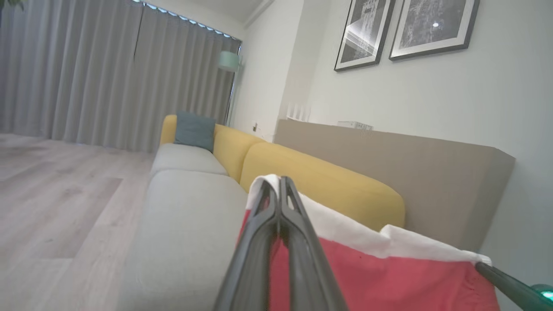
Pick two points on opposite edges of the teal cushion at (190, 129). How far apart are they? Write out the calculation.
Real size ~ 44.8 cm
Endpoints: (176, 126), (213, 135)
Size in the image = sqrt((213 - 176)**2 + (135 - 126)**2) = 38 px
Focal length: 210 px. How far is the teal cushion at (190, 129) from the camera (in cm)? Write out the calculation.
Depth = focal length * real size / size in the image = 210 * 44.8 / 38 = 247.6 cm
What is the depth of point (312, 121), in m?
1.942
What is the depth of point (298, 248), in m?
0.069
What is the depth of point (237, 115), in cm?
309.5
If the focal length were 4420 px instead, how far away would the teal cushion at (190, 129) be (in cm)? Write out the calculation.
Depth = focal length * real size / size in the image = 4420 * 44.8 / 38 = 5210.9 cm
